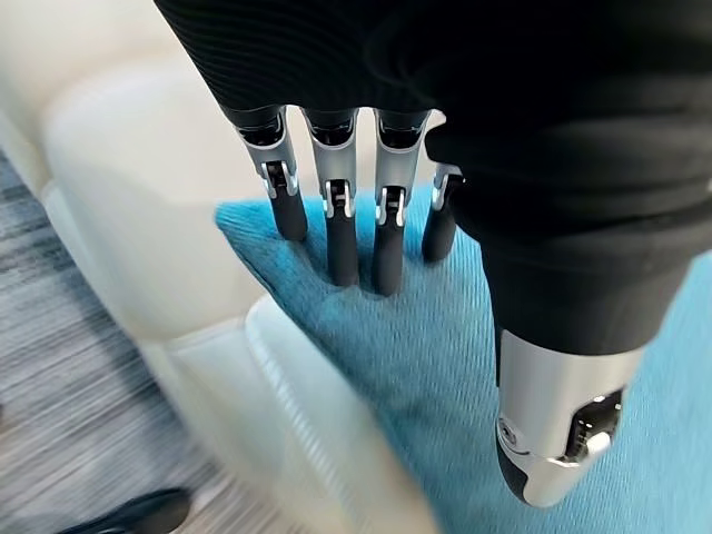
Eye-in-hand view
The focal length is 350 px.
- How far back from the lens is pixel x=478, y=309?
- 6.3 inches.
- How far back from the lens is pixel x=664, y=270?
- 2.2 inches.
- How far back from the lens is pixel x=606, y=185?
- 2.1 inches.
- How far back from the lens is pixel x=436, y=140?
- 2.8 inches.
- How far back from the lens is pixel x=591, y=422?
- 2.7 inches.
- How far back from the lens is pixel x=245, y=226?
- 6.4 inches.
